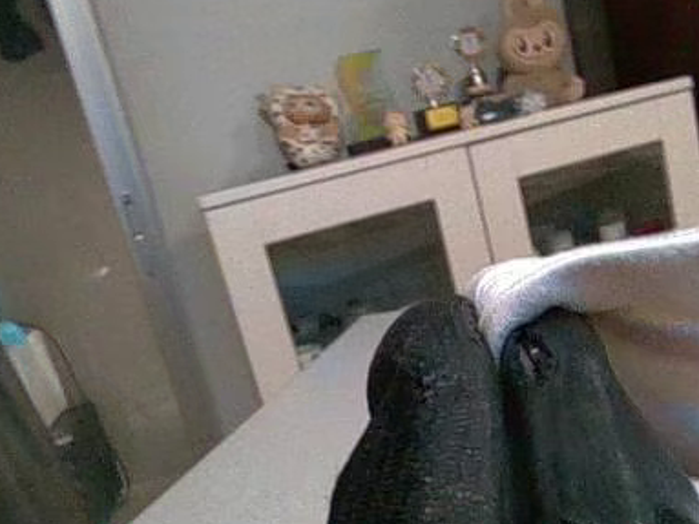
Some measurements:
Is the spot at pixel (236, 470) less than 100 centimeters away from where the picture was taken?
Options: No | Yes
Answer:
Yes
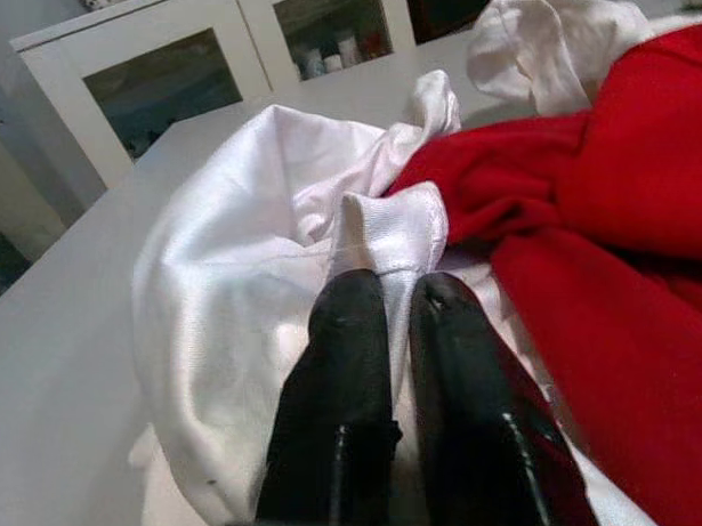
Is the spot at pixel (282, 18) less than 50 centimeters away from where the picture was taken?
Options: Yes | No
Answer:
No
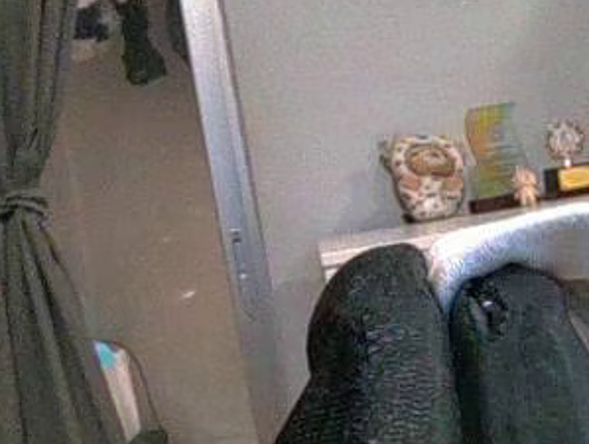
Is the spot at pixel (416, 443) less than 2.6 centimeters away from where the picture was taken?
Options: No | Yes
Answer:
No
